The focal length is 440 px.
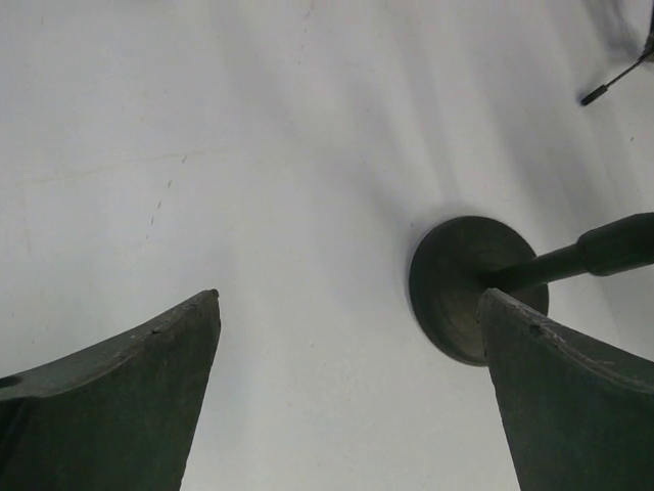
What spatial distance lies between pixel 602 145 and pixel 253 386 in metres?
0.372

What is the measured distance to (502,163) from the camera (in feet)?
1.174

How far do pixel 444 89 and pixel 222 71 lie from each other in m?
0.179

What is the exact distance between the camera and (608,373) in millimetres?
75

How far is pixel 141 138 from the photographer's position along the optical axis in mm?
289

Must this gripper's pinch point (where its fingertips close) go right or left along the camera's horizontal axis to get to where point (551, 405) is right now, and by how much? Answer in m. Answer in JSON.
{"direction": "right", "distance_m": 0.041}

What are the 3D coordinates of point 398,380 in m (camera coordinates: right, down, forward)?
(0.047, 0.089, 0.288)

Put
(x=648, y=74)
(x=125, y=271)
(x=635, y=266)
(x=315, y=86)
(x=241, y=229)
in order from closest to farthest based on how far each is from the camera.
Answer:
1. (x=635, y=266)
2. (x=125, y=271)
3. (x=241, y=229)
4. (x=315, y=86)
5. (x=648, y=74)

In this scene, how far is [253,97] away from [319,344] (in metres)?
0.178

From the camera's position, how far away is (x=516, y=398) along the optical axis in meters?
0.112

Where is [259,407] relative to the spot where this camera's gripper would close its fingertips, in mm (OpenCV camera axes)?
(-48, 77, 114)

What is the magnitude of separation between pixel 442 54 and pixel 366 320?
0.792 feet

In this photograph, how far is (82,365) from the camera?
88 millimetres

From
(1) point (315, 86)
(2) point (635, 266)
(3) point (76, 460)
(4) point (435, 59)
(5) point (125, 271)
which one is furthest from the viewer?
(4) point (435, 59)

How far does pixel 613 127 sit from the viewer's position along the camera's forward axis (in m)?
0.404

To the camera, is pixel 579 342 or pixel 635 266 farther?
pixel 635 266

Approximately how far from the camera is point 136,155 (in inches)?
11.22

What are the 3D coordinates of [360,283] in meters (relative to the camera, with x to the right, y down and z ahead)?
(0.023, 0.026, 0.299)

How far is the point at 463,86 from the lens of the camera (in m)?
0.370

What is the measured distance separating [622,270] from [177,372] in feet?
0.661

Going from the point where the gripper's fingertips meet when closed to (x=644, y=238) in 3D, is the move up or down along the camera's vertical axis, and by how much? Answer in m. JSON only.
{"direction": "up", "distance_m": 0.022}

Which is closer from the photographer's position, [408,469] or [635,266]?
[635,266]

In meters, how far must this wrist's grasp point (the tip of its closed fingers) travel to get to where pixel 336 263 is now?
0.150

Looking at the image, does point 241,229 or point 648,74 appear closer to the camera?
point 241,229

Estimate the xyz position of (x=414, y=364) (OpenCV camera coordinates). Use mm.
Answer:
(59, 80, 293)

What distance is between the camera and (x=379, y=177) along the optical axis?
325 millimetres

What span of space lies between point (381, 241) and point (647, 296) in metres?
0.247
